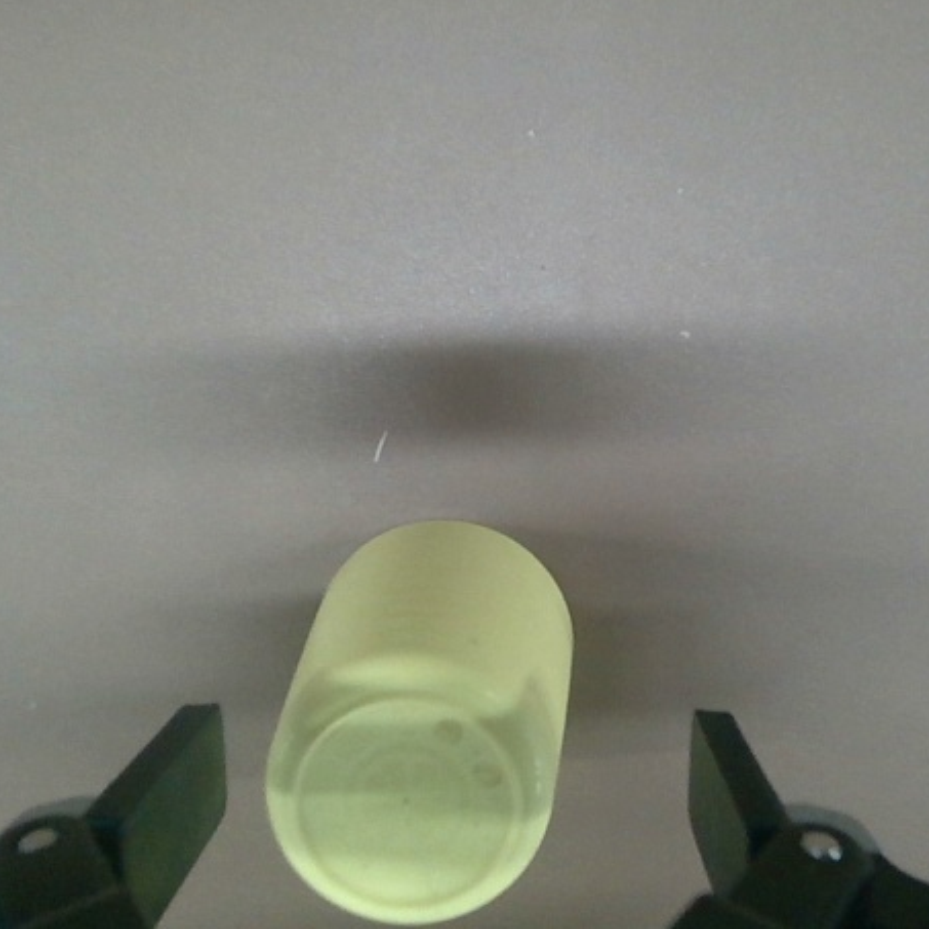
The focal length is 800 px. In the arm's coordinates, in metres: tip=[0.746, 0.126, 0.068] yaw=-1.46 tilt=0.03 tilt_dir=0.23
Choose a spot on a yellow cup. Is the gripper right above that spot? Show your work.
Yellow cup: at (427, 745)
Going straight down, the gripper lands at: (465, 728)
Offset right in the image ≈ -0.005 m
Offset up in the image ≈ 0.006 m, after correcting for the viewing angle (in raw pixels, the point is below the landing spot)
Image right, in the arm's axes = (cos(yaw), sin(yaw)) = (cos(-1.46), sin(-1.46)) = (0.111, -0.994)
Image up, in the arm's axes = (-sin(yaw), cos(yaw)) = (0.994, 0.111)
Move = offset right * image right + offset up * image up = -0.005 * (0.111, -0.994) + 0.006 * (0.994, 0.111) = (0.005, 0.006) m
Target = tip + move = (0.746, 0.126) + (0.005, 0.006) = (0.751, 0.132) m
Distance to move = sqrt(0.005^2 + 0.006^2) = 0.008 m
Lined up (within 0.02 m)? 0.008 < 0.02, so yes
